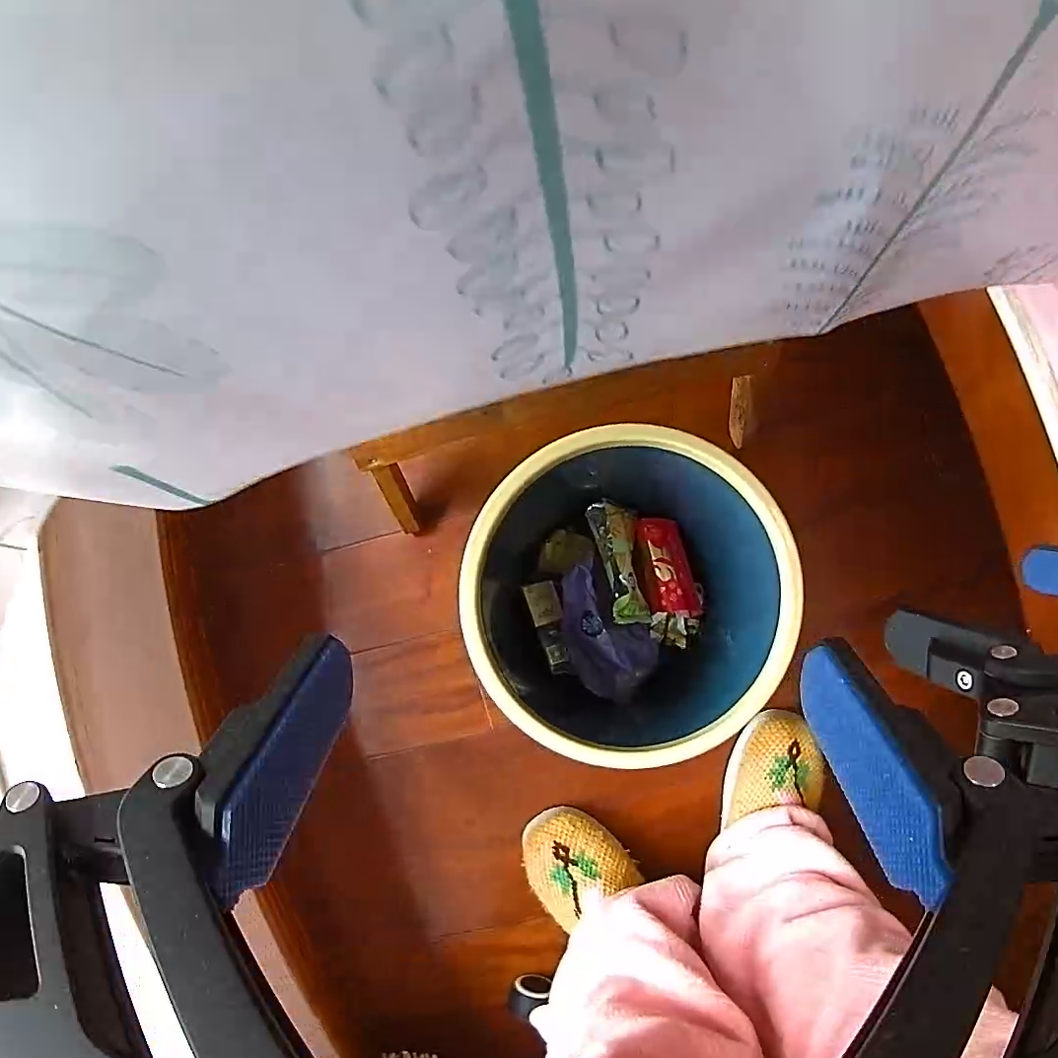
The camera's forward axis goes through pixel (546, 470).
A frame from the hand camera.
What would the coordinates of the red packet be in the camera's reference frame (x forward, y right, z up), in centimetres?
(52.5, 7.7, -7.8)
